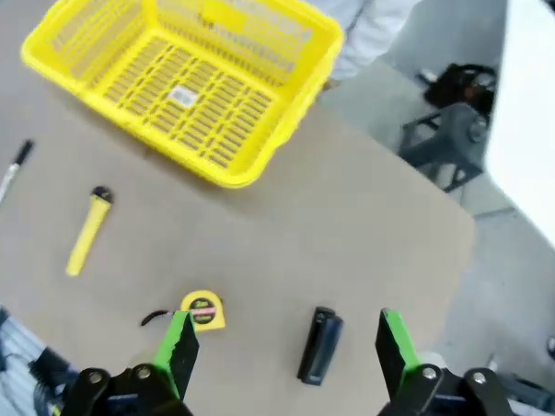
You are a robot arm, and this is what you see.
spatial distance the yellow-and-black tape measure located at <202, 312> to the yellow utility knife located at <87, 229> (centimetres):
21.0
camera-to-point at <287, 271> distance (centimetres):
50.5
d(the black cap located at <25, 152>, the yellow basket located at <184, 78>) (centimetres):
30.3
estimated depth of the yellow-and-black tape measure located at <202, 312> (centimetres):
45.1
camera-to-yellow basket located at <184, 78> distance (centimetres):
51.8
